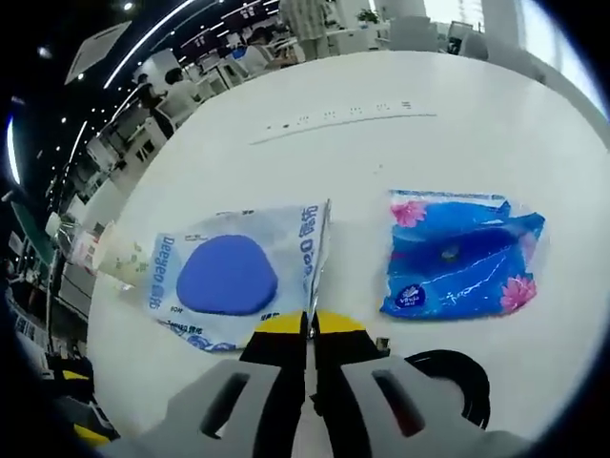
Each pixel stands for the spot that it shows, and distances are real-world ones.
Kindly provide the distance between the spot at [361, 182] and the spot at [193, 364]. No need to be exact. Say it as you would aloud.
Twenty-four centimetres
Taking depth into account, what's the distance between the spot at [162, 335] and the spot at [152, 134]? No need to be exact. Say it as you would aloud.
Four hundred fifty-five centimetres
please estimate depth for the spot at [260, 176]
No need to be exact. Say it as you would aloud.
Twenty-four centimetres
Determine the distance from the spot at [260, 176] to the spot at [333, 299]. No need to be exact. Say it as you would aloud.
Seventeen centimetres
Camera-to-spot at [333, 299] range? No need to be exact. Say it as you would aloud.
Fourteen centimetres
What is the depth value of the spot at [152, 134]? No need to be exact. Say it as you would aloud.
Two hundred eighty-eight centimetres
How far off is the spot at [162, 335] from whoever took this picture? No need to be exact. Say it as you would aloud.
Fifteen centimetres
